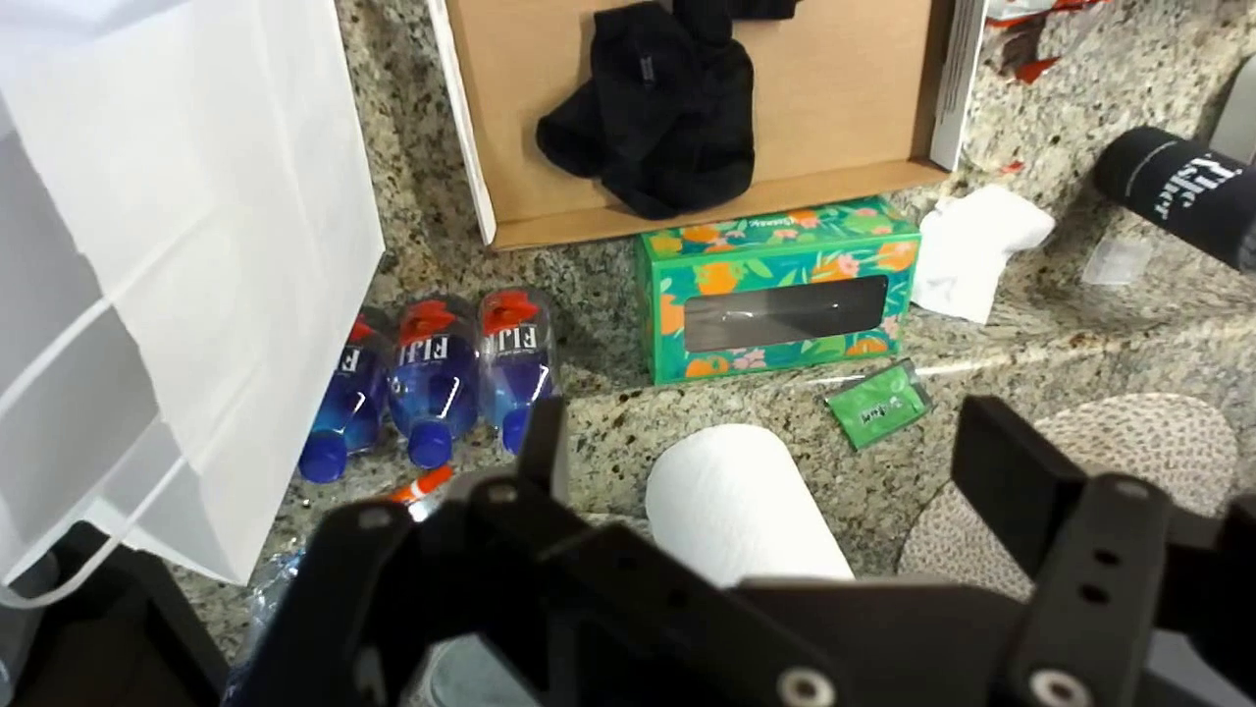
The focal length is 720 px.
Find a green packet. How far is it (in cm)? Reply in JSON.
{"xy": [883, 404], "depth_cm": 64.6}
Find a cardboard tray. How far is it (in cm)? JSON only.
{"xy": [865, 65], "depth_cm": 58.8}
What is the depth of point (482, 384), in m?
0.568
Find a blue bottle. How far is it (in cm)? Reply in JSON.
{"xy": [434, 396], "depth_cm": 54.5}
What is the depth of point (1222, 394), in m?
0.719
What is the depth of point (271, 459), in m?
0.364
